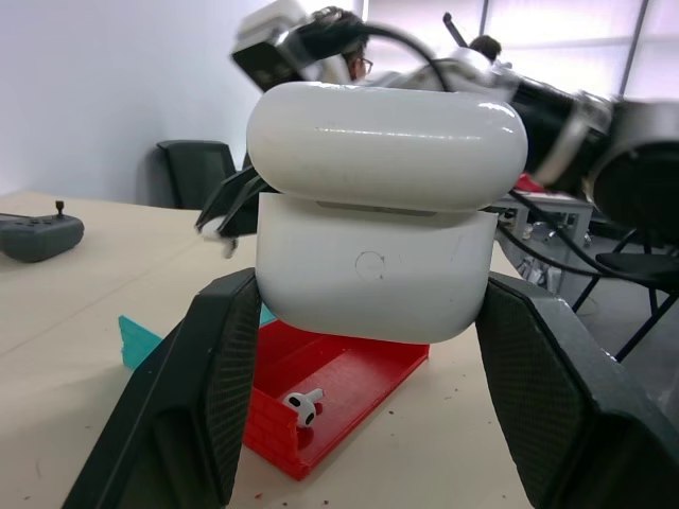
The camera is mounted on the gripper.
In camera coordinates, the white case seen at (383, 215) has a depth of 9 cm.
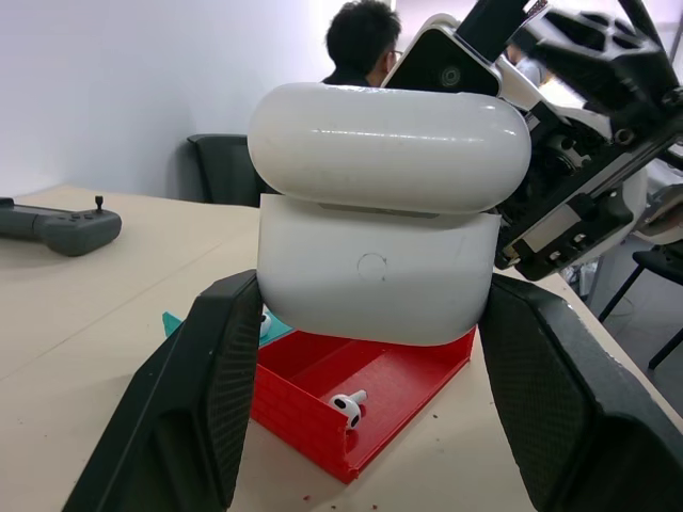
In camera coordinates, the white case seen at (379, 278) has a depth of 8 cm.
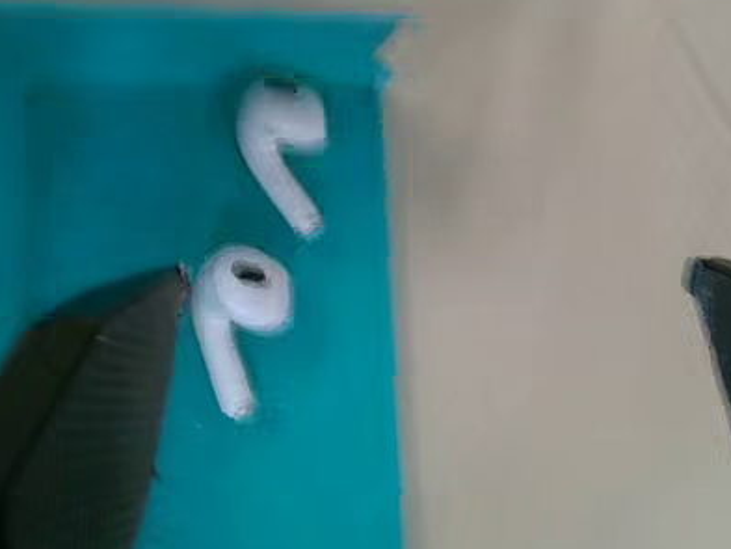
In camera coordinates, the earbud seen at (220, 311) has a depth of 16 cm.
